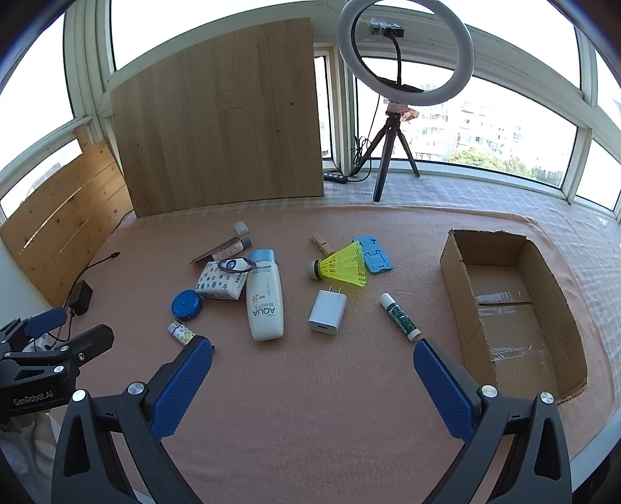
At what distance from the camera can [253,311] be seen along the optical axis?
279 mm

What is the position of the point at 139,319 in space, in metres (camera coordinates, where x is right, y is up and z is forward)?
(-0.278, -0.082, 0.308)

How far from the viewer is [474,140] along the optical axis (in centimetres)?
48.9

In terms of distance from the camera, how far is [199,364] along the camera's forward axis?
0.089 metres

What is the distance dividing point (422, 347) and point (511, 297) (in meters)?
0.302

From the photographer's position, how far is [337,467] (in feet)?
0.550

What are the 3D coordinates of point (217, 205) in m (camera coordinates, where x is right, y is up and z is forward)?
(-0.224, 0.151, 0.523)

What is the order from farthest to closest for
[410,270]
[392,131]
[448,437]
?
[392,131], [410,270], [448,437]

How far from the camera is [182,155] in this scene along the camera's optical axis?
45.2 cm

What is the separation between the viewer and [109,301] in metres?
0.340

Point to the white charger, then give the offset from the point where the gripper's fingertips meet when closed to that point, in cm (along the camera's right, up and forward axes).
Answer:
[328, 312], offset (1.8, -1.3, 14.1)

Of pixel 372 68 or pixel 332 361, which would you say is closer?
pixel 332 361

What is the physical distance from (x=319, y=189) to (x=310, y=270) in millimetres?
238

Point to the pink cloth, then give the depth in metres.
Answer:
[311, 427], 0.201 metres

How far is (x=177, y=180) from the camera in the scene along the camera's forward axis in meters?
0.490

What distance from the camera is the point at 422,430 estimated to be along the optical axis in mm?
181

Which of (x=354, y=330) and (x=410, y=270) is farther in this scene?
(x=410, y=270)

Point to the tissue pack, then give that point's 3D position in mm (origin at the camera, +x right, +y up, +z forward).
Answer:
(220,285), at (-118, -22, 295)

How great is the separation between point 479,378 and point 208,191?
60.1 centimetres

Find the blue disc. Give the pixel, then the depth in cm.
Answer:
(186, 305), 30.5 cm

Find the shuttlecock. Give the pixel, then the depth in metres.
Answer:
(342,266), 0.295 metres

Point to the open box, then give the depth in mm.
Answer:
(512, 310), 249 mm

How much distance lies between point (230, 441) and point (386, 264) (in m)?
0.305
